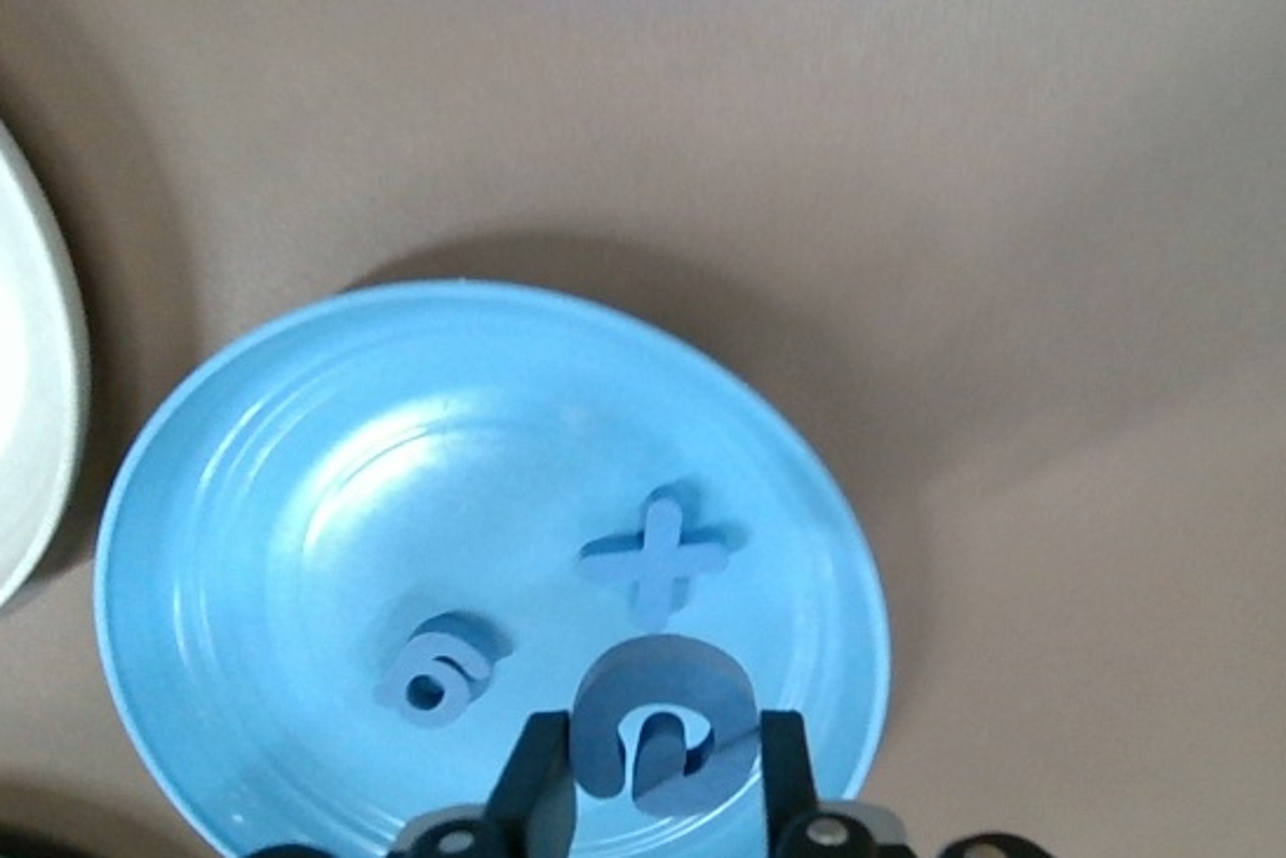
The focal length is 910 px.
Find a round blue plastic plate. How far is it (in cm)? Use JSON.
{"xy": [407, 454], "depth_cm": 22.7}
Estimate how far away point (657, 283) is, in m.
0.217
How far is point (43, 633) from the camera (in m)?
0.256
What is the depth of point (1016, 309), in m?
0.217
